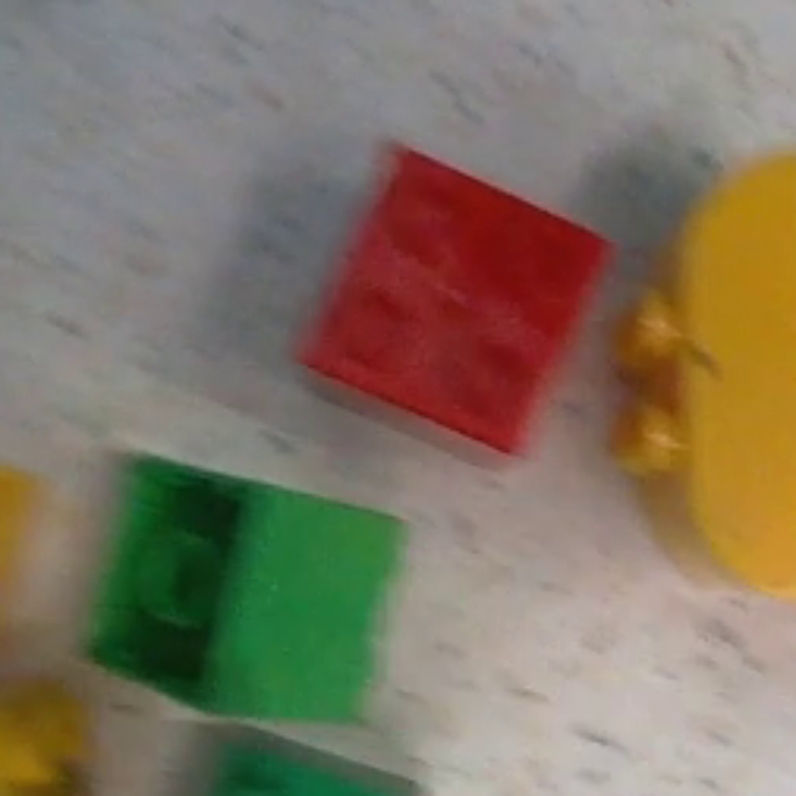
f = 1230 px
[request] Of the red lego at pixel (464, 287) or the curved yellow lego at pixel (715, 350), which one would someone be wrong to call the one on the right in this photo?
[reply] the red lego
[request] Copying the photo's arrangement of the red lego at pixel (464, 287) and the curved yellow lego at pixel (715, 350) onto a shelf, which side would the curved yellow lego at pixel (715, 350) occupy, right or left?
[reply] right
